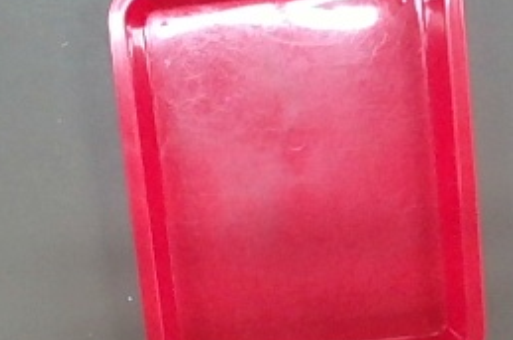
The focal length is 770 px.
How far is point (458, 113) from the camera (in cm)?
57.8
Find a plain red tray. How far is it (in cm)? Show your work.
Position in the image: (296, 87)
Endpoints: (129, 190), (472, 156)
Apparent size = √((472 - 129)² + (190 - 156)²) = 345 px
True size ≈ 26.2 cm
Depth = focal length × true size / apparent size = 770 × 26.2 / 345 = 58.5 cm
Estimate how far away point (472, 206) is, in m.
0.589
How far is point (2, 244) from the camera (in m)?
0.623
